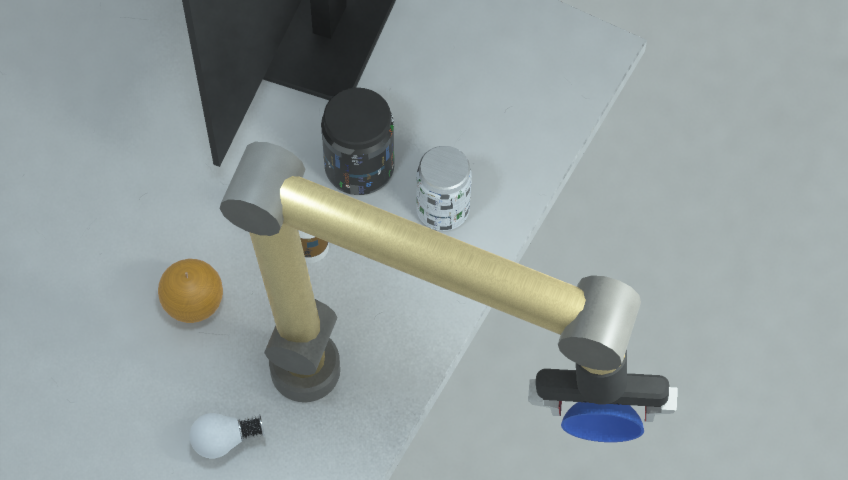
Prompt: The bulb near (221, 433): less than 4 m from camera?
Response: yes

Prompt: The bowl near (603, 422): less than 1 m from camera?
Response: no

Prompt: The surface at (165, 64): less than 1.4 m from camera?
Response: no

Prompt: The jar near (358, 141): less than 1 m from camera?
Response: no

